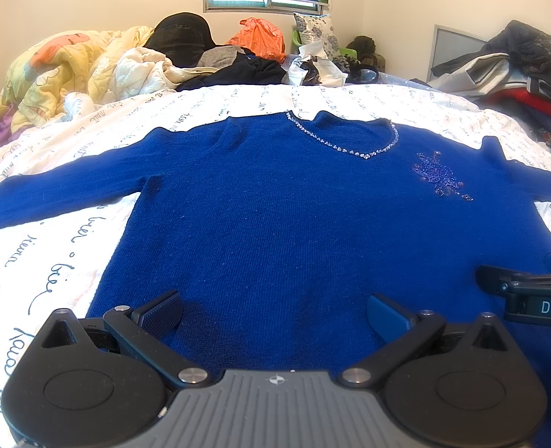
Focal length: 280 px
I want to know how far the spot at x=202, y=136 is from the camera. Roughly 0.331 meters.
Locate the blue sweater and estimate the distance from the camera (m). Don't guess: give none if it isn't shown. x=279, y=222, 0.197 meters
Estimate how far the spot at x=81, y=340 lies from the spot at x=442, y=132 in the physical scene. approx 0.534 meters
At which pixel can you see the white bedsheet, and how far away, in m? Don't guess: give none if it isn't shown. x=47, y=270, 0.159 meters
